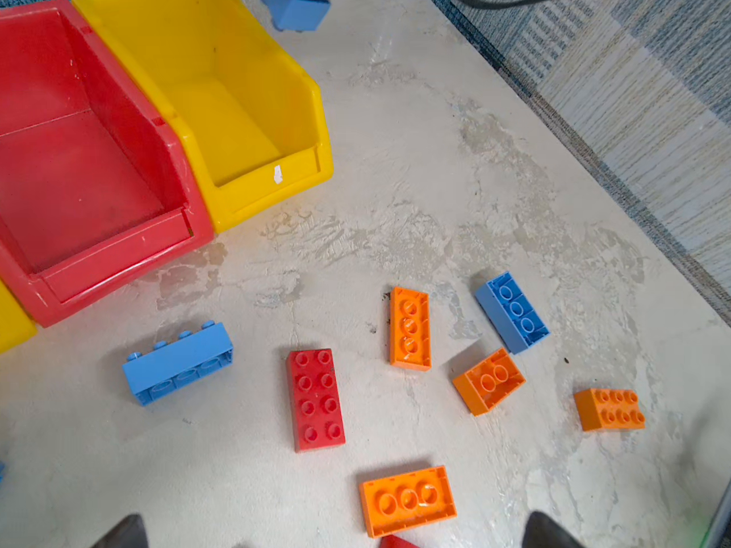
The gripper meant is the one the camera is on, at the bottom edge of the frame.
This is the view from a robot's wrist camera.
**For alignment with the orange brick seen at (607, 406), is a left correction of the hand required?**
No.

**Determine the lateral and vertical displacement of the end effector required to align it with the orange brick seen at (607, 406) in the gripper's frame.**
It's 23.0 cm right and 12.4 cm down in the gripper's frame.

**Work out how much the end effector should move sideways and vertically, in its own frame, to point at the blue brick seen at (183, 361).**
Aligning the claw with the blue brick seen at (183, 361) in the tool frame takes 9.4 cm left and 4.3 cm down.

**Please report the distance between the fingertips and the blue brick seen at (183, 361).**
It's 16.9 cm.

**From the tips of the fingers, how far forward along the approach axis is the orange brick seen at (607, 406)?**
Around 19.2 cm forward.

